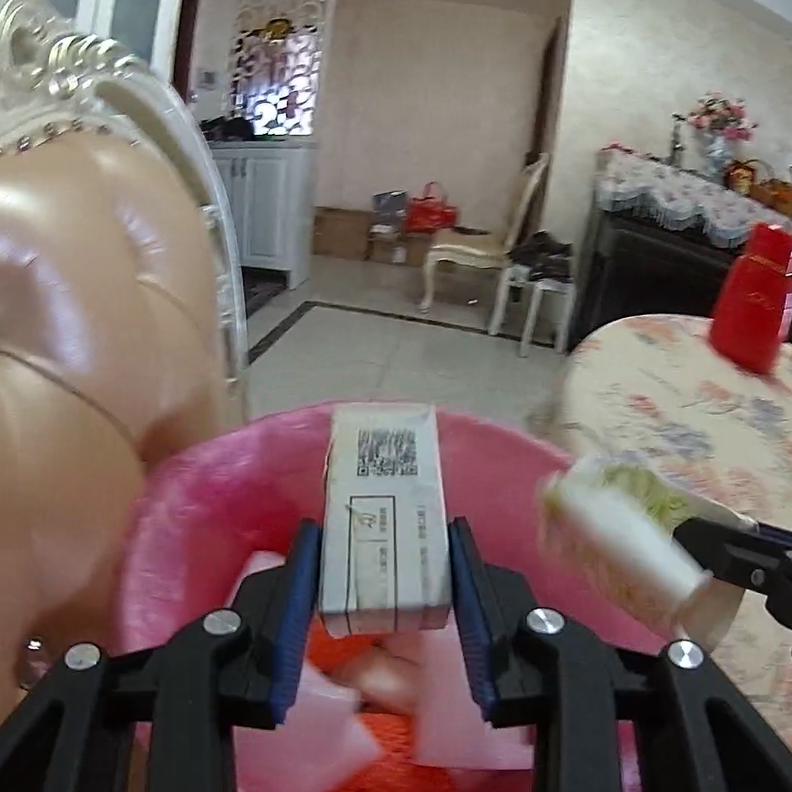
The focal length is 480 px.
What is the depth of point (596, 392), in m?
0.429
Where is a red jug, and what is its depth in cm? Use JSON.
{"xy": [760, 312], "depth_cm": 53.9}
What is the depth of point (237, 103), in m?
2.660
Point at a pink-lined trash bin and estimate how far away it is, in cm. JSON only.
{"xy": [172, 527], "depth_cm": 17.7}
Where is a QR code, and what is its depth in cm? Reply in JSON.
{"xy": [388, 452], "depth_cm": 12.9}
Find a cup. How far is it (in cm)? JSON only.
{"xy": [618, 543], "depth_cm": 12.6}
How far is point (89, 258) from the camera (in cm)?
17.9
